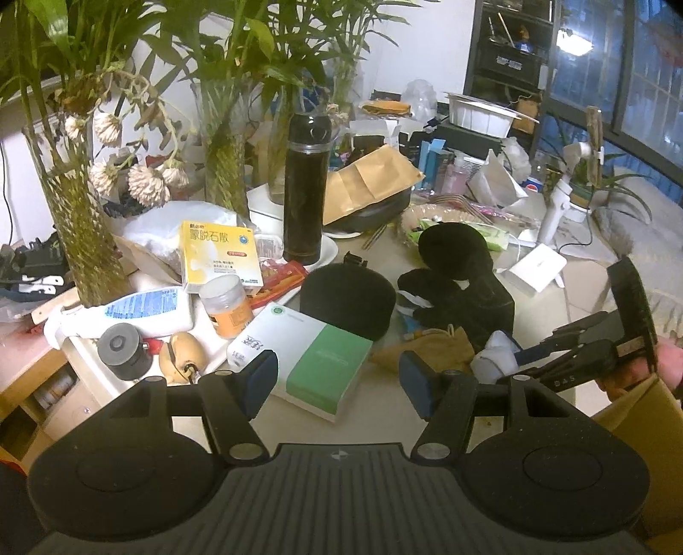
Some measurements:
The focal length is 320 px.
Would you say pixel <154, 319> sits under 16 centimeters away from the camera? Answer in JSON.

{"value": false}

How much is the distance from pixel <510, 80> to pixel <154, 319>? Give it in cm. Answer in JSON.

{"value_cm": 152.5}

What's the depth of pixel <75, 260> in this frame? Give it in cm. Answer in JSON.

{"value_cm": 30.4}

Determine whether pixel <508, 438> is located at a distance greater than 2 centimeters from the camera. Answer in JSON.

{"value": true}

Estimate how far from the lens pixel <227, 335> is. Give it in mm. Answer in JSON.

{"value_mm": 360}

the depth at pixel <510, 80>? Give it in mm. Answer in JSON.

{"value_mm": 1031}

